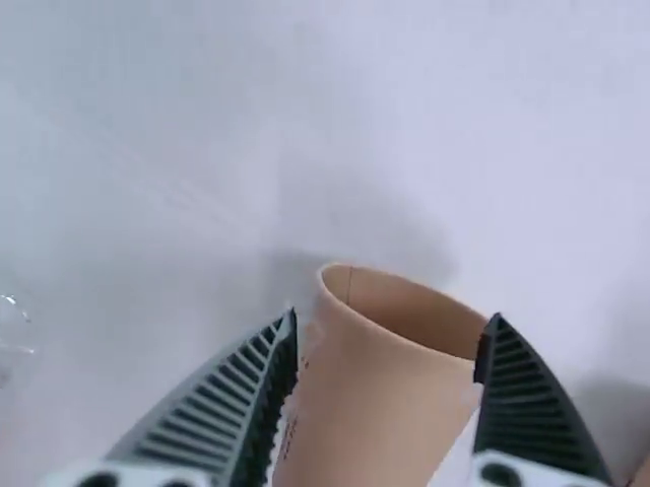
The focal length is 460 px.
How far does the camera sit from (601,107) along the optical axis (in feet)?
0.632

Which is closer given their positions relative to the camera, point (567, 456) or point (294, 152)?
point (567, 456)

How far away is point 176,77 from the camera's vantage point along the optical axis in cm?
19.5

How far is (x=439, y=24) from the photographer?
19.1 centimetres

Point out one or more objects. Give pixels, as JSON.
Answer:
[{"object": "paper cup", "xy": [391, 386]}]

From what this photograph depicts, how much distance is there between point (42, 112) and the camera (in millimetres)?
198

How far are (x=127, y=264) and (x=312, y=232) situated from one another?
0.272ft

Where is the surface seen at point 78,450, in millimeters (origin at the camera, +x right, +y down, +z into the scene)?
(-112, 95, 212)

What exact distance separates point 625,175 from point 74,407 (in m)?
0.263

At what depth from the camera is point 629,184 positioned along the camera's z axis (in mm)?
195

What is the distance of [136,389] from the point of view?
0.209 m

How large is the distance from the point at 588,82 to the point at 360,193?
10.5 cm

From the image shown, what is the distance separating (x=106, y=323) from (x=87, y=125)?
87 mm

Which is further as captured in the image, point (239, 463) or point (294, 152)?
point (294, 152)

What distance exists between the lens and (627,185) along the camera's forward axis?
19.5 centimetres

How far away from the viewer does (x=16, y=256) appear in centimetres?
20.4

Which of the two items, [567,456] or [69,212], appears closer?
[567,456]

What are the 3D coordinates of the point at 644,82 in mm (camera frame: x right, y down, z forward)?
(135, -68, 191)
